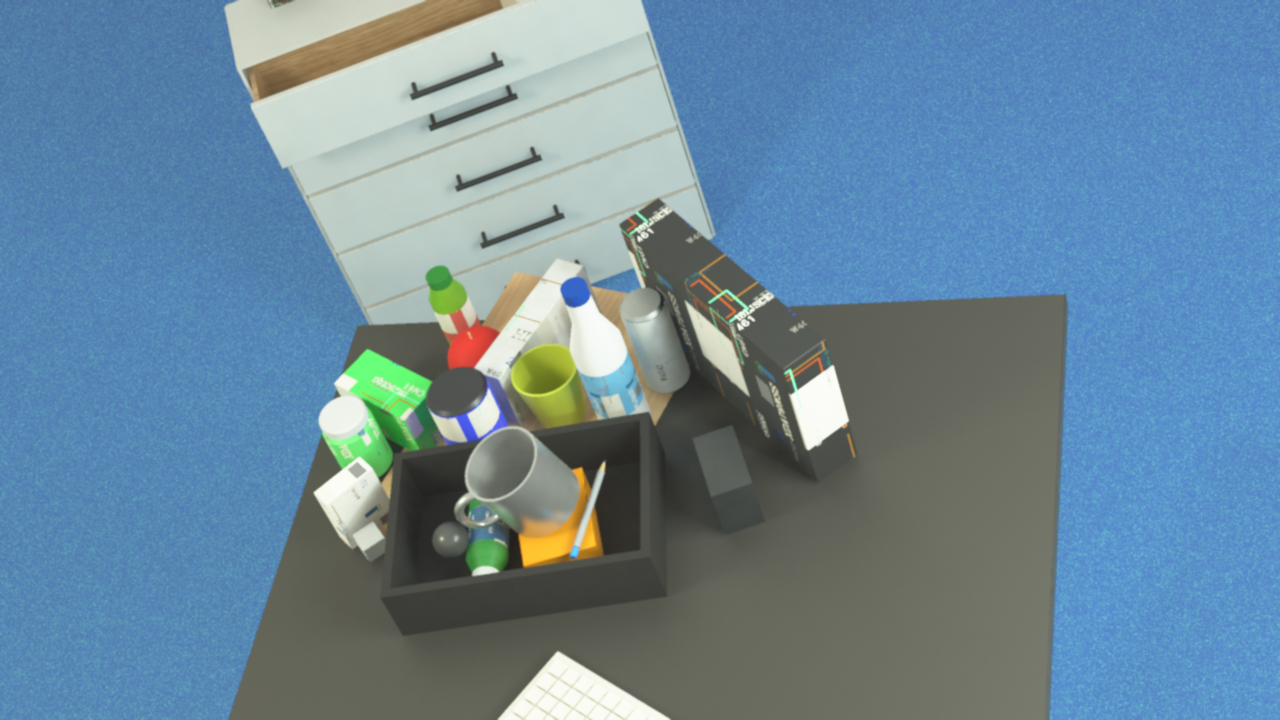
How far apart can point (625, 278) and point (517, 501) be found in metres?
1.594

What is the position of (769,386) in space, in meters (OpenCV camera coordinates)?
(0.139, 0.028, 2.231)

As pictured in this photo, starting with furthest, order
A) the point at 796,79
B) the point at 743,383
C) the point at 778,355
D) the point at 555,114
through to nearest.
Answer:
the point at 796,79 → the point at 555,114 → the point at 743,383 → the point at 778,355

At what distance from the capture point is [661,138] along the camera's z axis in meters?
3.585

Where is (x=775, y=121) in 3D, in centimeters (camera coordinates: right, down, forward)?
(25.7, -45.2, 395.2)

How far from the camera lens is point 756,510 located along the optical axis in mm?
2261

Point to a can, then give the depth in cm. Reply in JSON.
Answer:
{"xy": [464, 405], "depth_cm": 235.1}

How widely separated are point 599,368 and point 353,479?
0.308m

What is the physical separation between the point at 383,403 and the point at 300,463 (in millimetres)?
1281

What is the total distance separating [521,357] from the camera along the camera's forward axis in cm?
242.0

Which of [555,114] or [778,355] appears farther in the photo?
[555,114]

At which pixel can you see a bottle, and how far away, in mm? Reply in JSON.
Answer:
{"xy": [450, 302], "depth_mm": 2503}

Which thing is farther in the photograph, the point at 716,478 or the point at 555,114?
the point at 555,114

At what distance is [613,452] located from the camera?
2361 mm

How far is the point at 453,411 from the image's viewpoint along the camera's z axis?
7.710 feet

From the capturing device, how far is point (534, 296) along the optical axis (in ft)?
8.107

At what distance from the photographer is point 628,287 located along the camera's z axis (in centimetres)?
376.0

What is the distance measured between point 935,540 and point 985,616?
0.112m

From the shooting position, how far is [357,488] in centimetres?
235.6
